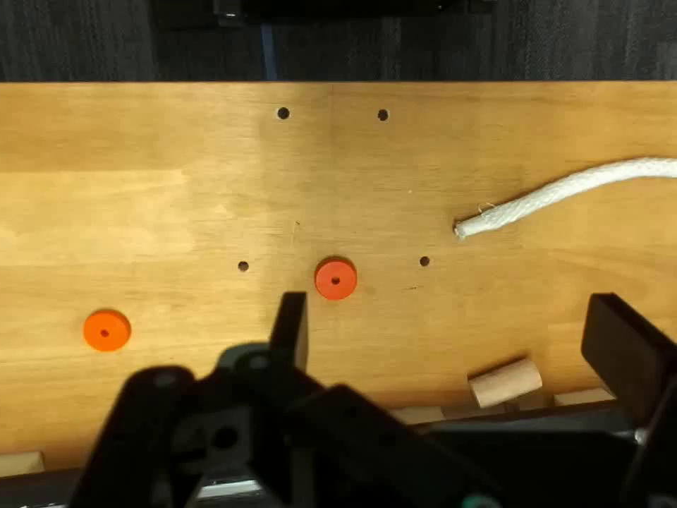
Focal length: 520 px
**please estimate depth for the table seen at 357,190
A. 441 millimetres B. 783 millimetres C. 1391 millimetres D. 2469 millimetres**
A. 441 millimetres

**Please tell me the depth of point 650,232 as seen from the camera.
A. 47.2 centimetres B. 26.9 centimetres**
A. 47.2 centimetres

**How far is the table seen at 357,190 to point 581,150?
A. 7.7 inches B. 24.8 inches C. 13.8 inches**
A. 7.7 inches

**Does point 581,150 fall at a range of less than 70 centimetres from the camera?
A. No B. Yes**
B. Yes

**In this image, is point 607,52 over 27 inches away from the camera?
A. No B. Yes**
B. Yes

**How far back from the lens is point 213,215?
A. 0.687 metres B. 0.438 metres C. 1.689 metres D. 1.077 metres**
B. 0.438 metres

